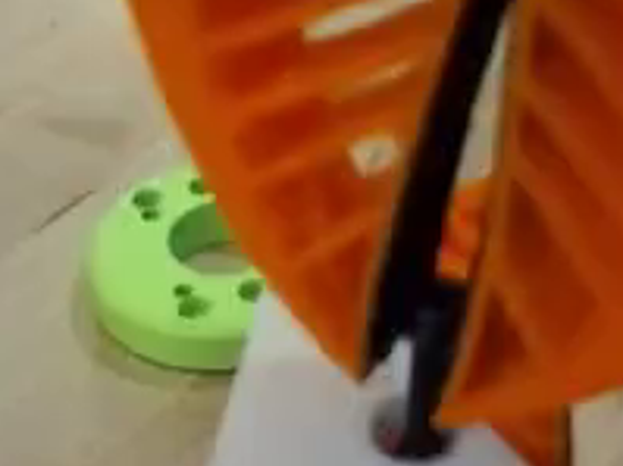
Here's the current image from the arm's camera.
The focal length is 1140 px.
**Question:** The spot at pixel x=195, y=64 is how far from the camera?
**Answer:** 13.5cm

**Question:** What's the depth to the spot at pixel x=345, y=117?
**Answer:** 13.2cm

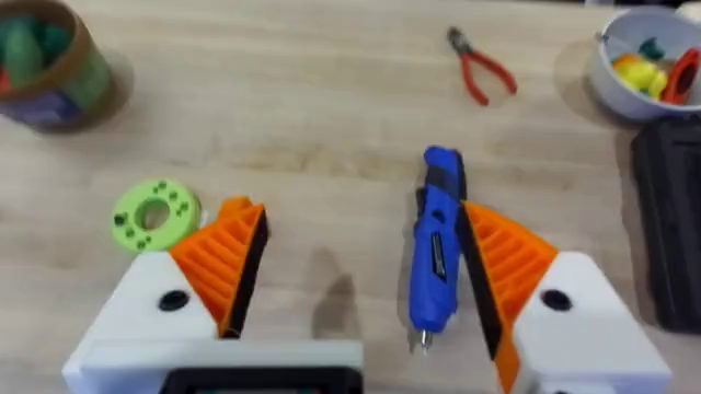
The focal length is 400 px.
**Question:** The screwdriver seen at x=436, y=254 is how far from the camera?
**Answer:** 39.6cm

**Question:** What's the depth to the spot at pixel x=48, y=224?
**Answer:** 44.6cm

